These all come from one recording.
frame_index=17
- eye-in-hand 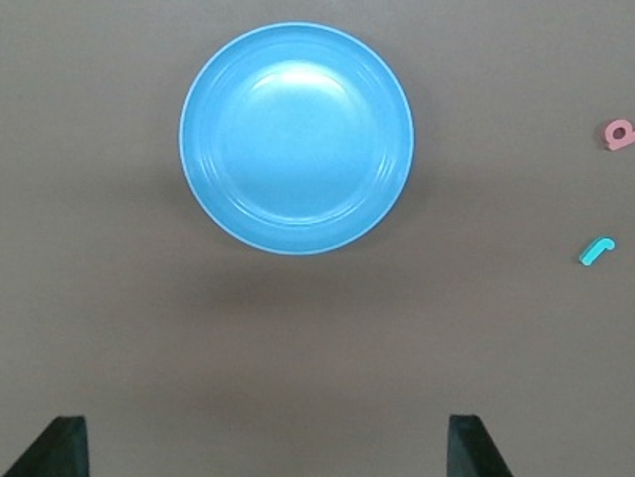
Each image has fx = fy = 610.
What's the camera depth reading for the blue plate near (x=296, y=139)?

53.4 centimeters

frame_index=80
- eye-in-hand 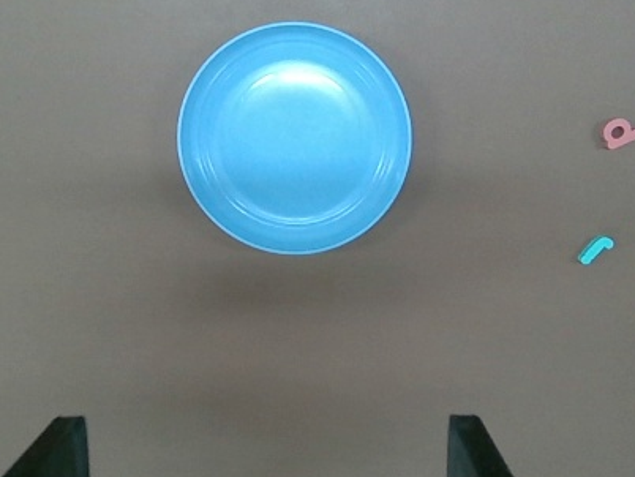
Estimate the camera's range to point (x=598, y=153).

54.6 centimeters

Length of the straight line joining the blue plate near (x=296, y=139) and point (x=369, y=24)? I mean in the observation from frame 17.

11.7 centimeters

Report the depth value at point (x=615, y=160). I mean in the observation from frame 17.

54.8 centimeters

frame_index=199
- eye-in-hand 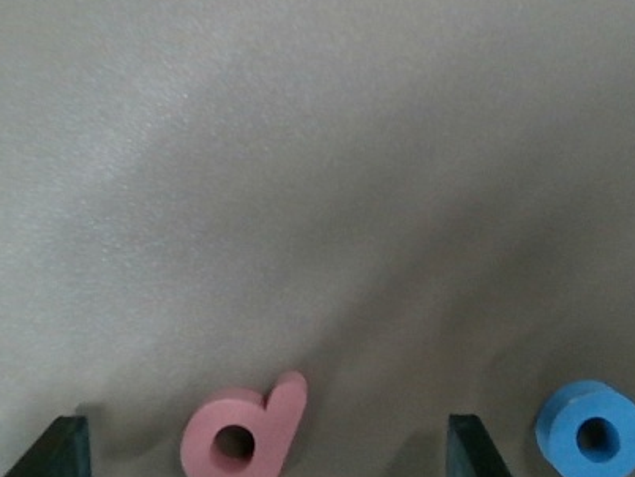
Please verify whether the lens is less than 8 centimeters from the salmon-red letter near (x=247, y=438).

No

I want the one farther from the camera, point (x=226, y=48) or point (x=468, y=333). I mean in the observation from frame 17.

Point (x=468, y=333)

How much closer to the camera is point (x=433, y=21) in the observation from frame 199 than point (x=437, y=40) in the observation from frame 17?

36.8 centimeters

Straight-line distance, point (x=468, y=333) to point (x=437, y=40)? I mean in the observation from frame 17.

27.4 centimeters

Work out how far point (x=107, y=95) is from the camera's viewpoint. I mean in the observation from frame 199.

14.8 centimeters

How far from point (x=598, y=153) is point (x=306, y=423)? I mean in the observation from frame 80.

37.4 centimeters

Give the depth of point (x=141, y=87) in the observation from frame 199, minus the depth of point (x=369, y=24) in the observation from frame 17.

-36.5 centimeters

